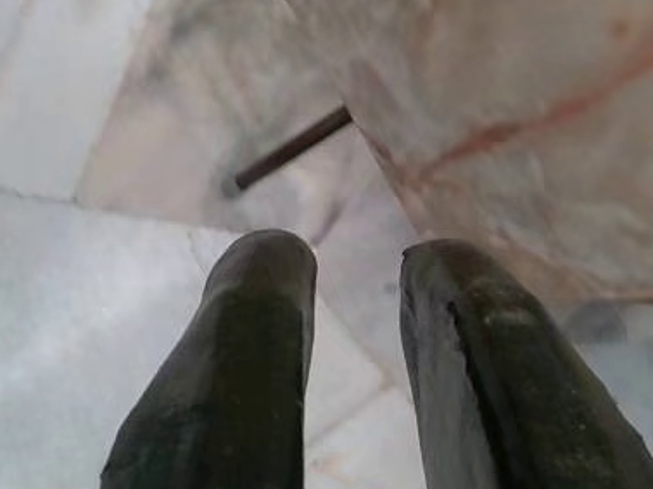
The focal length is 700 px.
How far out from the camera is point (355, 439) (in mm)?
859

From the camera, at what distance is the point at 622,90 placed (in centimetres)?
41.2

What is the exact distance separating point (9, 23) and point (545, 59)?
56.7 centimetres

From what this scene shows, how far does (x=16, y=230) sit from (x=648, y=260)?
590mm

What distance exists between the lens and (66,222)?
731 mm

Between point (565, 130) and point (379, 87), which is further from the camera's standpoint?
point (379, 87)

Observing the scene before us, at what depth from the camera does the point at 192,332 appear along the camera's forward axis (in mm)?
72

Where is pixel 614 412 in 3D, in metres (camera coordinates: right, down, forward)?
(0.027, 0.016, 0.066)

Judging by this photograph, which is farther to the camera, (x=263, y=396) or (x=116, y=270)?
(x=116, y=270)

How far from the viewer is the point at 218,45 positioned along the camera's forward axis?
81.6 cm

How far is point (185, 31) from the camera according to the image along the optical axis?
2.629 feet

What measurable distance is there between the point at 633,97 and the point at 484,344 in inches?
15.41

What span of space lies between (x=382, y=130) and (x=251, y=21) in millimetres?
322

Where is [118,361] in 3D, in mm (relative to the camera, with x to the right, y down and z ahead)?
(-223, 125, 743)

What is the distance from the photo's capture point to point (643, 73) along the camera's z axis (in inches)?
15.56

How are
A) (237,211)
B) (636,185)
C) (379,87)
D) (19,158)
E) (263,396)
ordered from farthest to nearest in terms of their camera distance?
1. (237,211)
2. (19,158)
3. (379,87)
4. (636,185)
5. (263,396)

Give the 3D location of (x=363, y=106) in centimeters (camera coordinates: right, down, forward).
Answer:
(3.2, -12.3, 60.3)

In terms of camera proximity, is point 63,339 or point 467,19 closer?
point 467,19

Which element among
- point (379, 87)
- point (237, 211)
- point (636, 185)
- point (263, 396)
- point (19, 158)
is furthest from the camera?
point (237, 211)

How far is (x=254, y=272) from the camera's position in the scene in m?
0.08

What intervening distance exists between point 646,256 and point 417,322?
0.43 m

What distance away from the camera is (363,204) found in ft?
2.90

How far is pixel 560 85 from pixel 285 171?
0.45 metres
